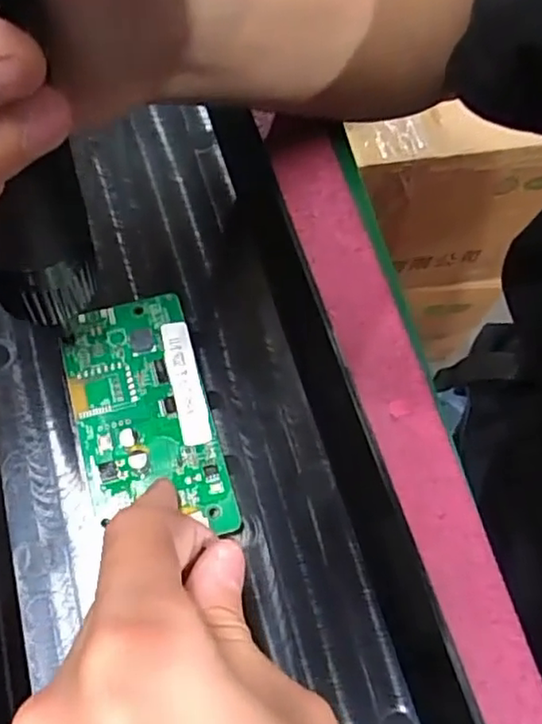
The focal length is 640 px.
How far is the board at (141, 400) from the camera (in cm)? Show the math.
Opposite edges: (153, 295), (220, 535)
Real size ≈ 9.0 cm
Apparent size = sqrt((220 - 153)^2 + (535 - 295)^2) = 249 px
Depth = focal length * real size / apparent size = 640 * 9.0 / 249 = 23.1 cm
